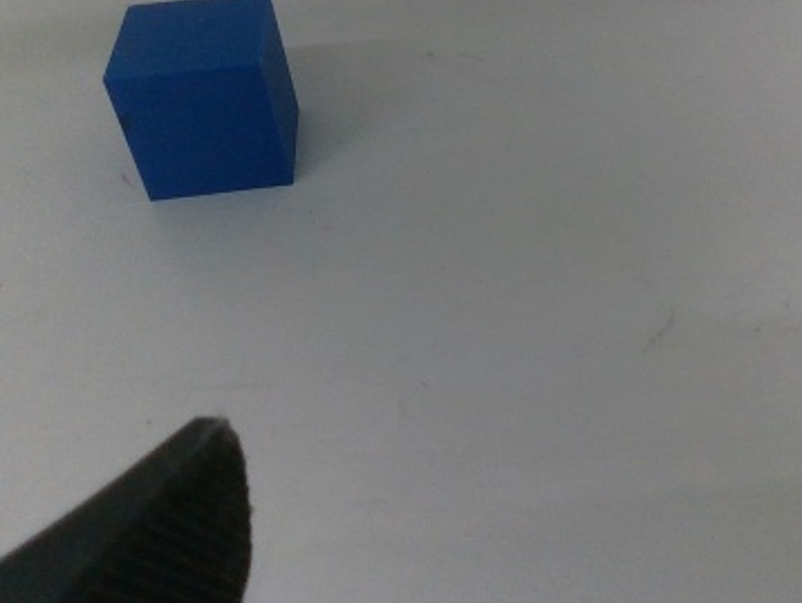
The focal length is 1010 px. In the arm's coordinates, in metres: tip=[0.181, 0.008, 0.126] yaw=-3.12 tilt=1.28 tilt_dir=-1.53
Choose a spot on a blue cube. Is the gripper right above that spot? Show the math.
Blue cube: pixel (196, 79)
Going straight down, the gripper lands: below the image
Gap right in the image ~ -0.114 m
Gap up in the image ~ 0.221 m
Image right, in the arm's axes = (cos(yaw), sin(yaw)) = (cos(-3.12), sin(-3.12)) = (-1.000, -0.022)
Image up, in the arm's axes = (-sin(yaw), cos(yaw)) = (0.022, -1.000)
Move = gap right * image right + gap up * image up = -0.114 * (-1.000, -0.022) + 0.221 * (0.022, -1.000) = (0.119, -0.218) m
New position = tip + move = (0.181, 0.008) + (0.119, -0.218) = (0.300, -0.210) m
Length of the move = sqrt(0.119**2 + (-0.218)**2) = 0.248 m
Lined up (within 0.02 m)? 0.248 >= 0.02, so no
